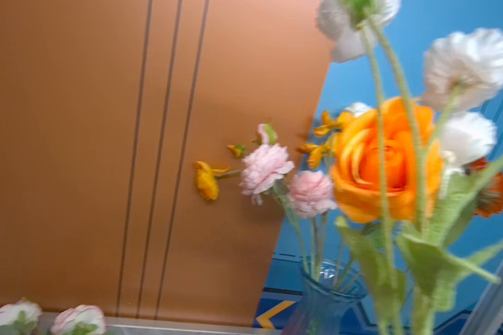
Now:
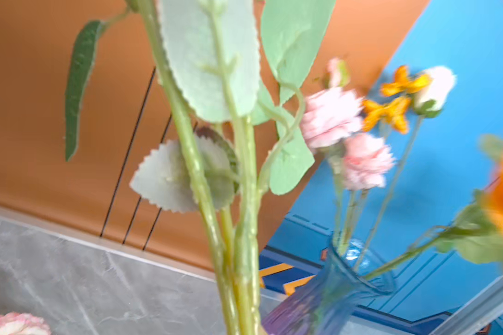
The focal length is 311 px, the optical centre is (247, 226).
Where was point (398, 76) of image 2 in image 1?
[324, 119]
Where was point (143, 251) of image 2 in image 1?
[155, 320]
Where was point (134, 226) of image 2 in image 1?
[143, 300]
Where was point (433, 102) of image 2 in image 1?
hidden
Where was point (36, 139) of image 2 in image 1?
[51, 247]
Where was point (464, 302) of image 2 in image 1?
[478, 296]
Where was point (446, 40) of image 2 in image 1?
[357, 81]
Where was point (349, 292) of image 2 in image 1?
[328, 306]
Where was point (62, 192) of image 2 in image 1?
[79, 285]
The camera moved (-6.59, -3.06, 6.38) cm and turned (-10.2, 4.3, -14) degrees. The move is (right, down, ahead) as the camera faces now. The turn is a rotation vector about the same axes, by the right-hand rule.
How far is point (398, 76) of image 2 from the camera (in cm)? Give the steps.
Same point in image 1: (324, 119)
Lens distortion: small, but non-square pixels can throw off triangulation
Depth ≈ 40.6 cm
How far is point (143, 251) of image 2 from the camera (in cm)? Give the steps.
Same point in image 1: (155, 320)
Lens distortion: small, but non-square pixels can throw off triangulation
Depth ≈ 54.9 cm
